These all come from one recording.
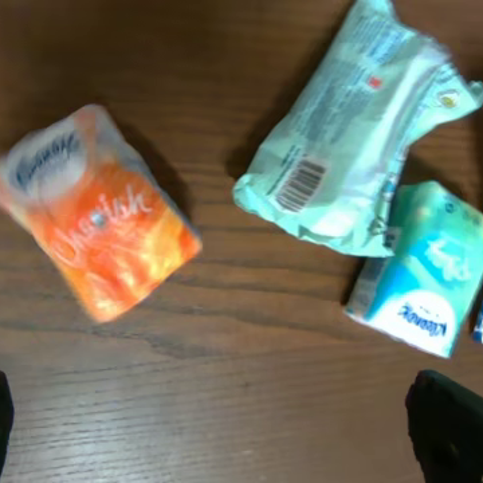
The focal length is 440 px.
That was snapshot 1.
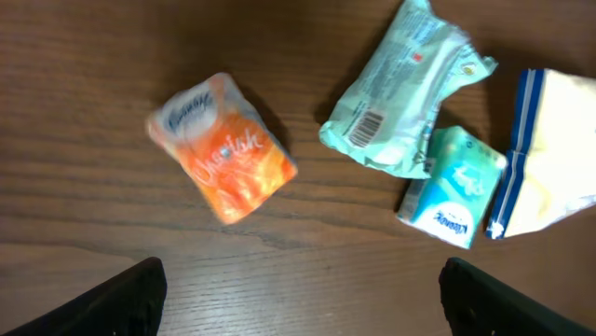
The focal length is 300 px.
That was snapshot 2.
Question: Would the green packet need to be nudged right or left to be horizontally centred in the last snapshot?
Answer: Left.

